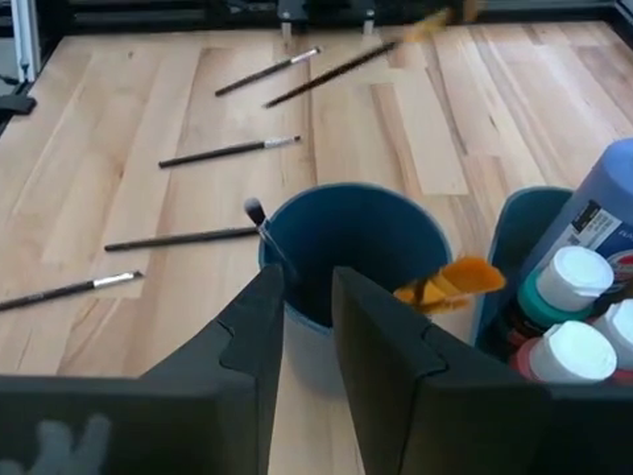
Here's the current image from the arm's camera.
Question: depth check: the loose brushes at <228, 151> vs pixel <165, 57>, which is farther
[A] pixel <165, 57>
[B] the loose brushes at <228, 151>
Answer: [A]

Question: depth check: pixel <281, 71> vs the taller bottle at <628, 185>, which is farther
[A] the taller bottle at <628, 185>
[B] pixel <281, 71>
Answer: [B]

Question: depth check: pixel <99, 19> vs pixel <372, 197>, which is farther
[A] pixel <372, 197>
[B] pixel <99, 19>
Answer: [B]

Question: How much distance lies between the taller bottle at <628, 185> and the loose brushes at <228, 151>, point to point?
[A] 1180 millimetres
[B] 607 millimetres
[C] 313 millimetres
[D] 2291 millimetres
Answer: [C]

Question: For this image, determine the depth of pixel <528, 96>.
[A] 696 millimetres
[B] 484 millimetres
[C] 999 millimetres
[D] 337 millimetres
Answer: [B]

Question: What depth would a depth sensor at the camera report for pixel <360, 143>?
[A] 721 millimetres
[B] 255 millimetres
[C] 428 millimetres
[D] 1212 millimetres
Answer: [C]

Question: Where along the depth axis is pixel <361, 111>, counting from the camera?
[A] 461 millimetres
[B] 264 millimetres
Answer: [A]

